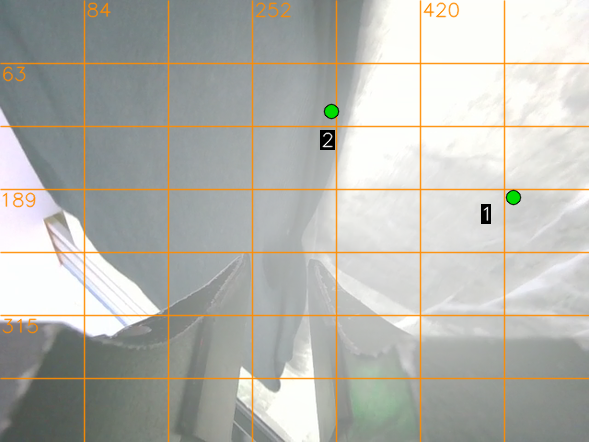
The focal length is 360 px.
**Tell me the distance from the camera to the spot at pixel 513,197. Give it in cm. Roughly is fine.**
10

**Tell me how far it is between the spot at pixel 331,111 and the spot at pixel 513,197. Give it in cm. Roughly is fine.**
6

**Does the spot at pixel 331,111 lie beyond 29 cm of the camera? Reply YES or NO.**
NO

